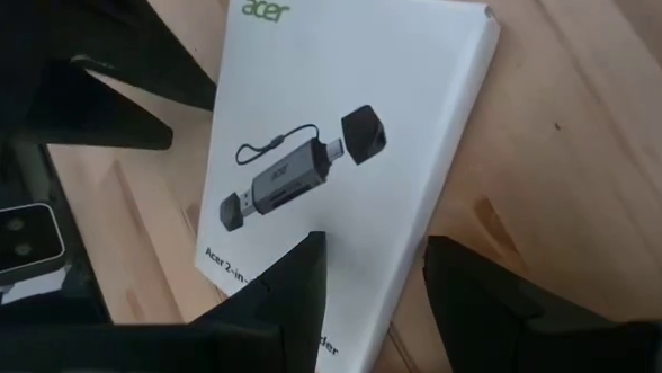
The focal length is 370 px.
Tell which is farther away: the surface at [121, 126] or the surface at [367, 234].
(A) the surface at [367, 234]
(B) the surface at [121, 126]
(B)
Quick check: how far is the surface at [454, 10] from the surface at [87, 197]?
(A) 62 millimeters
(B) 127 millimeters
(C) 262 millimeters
(C)
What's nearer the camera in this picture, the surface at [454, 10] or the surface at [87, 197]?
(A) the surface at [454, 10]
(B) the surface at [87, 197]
(A)
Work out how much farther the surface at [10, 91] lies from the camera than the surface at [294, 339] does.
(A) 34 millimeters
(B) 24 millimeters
(A)
